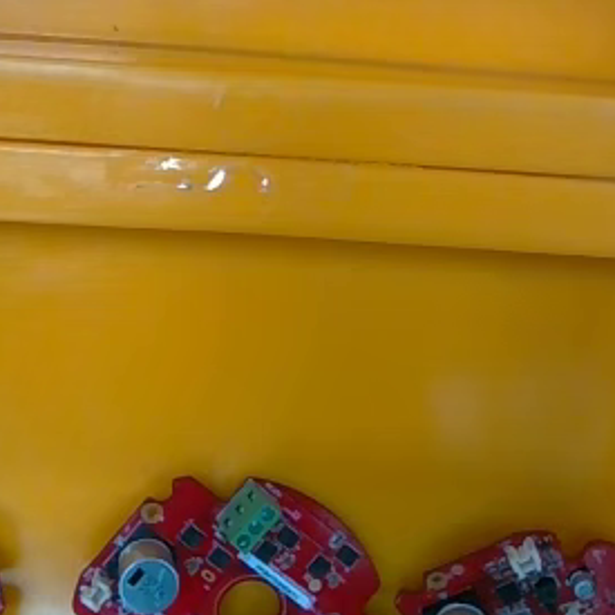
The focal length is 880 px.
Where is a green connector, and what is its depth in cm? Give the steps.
Location: (249, 515)
Edges: (226, 539), (269, 496)
Span in pixels = √((269 - 226)² + (539 - 496)²) = 61 px
True span ≈ 1.7 cm
Depth = focal length · true span / span in pixels = 880 · 1.7 / 61 = 24.5 cm
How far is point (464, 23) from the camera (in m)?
0.225
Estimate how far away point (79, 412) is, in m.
0.247
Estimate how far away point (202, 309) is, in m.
0.241
